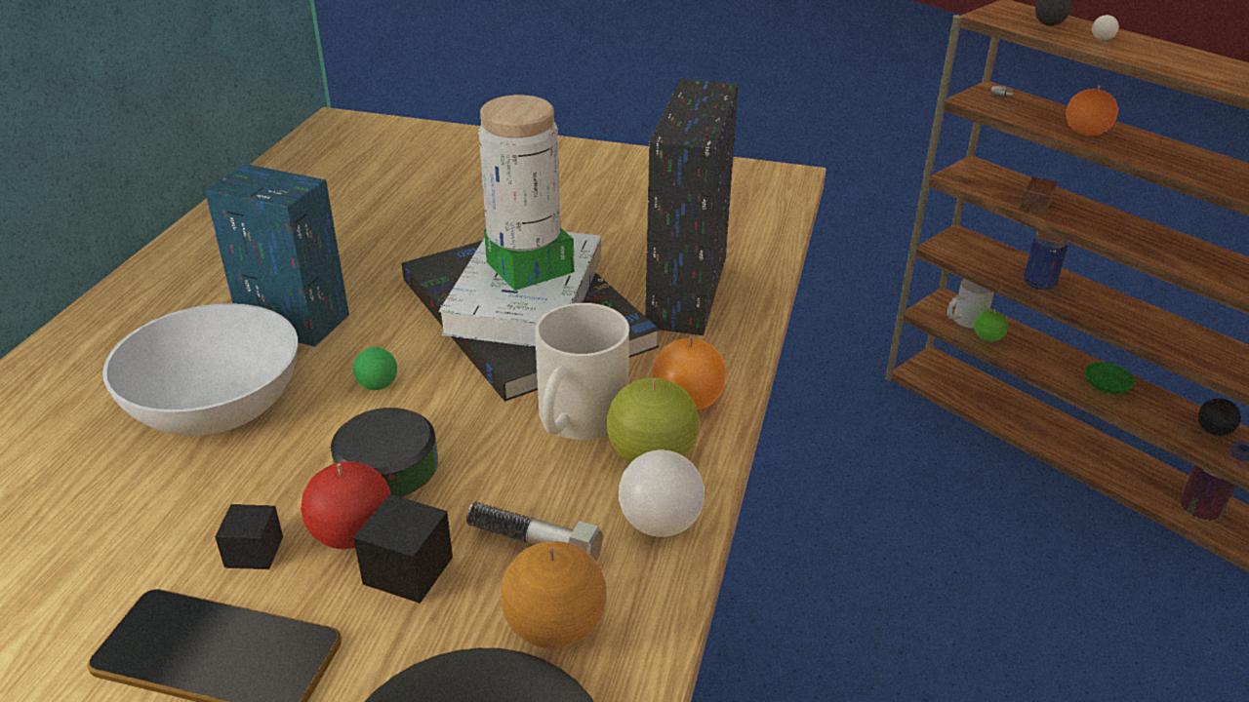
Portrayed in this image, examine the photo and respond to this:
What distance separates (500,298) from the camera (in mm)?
1019

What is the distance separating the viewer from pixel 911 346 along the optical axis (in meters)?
2.407

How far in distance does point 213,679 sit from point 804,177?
0.922 meters

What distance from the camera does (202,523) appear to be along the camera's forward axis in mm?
841

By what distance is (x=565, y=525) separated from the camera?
842mm

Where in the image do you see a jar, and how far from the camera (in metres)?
(520,172), 0.961 metres

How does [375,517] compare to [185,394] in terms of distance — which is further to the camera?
[185,394]

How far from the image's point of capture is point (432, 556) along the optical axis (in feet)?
2.552

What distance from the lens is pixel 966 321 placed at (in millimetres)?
2159

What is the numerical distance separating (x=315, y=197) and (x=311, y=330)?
0.130m

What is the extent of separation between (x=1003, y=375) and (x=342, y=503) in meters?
1.855

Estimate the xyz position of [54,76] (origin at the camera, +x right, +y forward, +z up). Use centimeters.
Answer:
(-55.1, 102.5, 26.5)

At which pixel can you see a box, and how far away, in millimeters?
[689, 204], 976 millimeters

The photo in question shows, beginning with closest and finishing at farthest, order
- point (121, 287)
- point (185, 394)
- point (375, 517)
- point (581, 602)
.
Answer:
point (581, 602)
point (375, 517)
point (185, 394)
point (121, 287)

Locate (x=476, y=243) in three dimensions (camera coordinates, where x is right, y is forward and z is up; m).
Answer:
(-0.162, 1.162, 0.118)

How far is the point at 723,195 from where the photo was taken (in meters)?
1.063

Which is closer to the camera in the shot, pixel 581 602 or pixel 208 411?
pixel 581 602

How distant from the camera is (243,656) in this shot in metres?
0.726

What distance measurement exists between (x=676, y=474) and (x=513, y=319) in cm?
26.9
